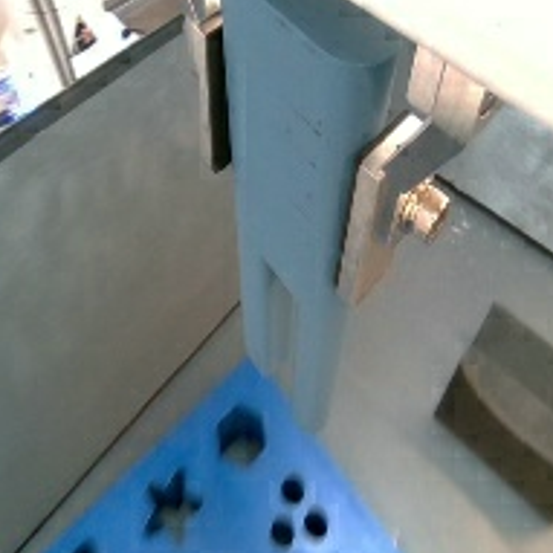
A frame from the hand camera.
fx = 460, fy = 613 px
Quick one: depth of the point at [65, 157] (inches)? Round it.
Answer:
16
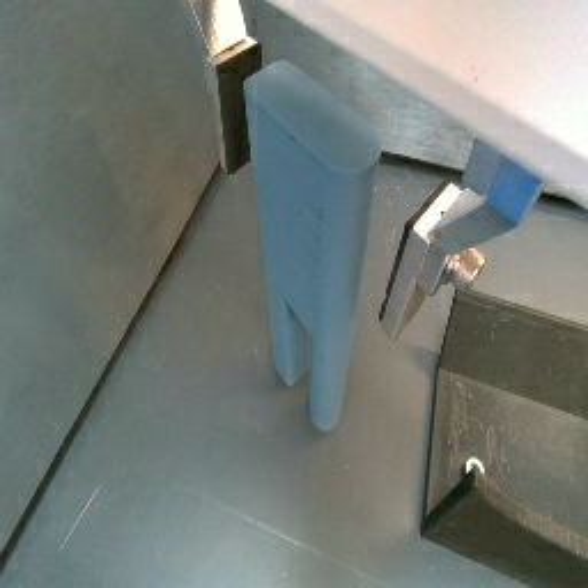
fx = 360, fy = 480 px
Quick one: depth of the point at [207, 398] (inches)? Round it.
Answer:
9
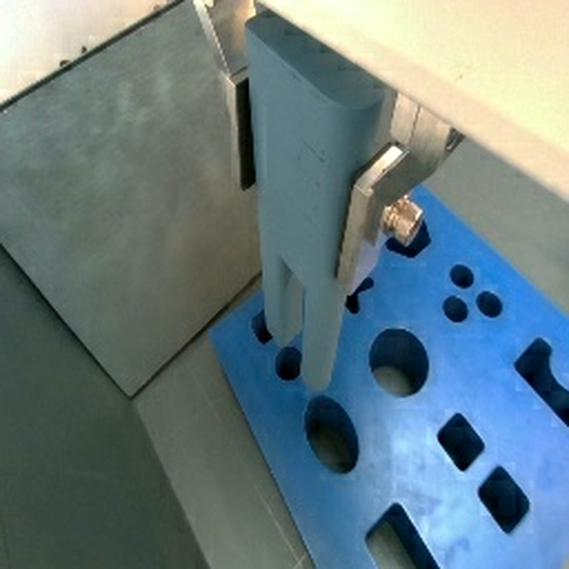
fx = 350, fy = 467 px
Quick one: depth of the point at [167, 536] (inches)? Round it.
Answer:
10
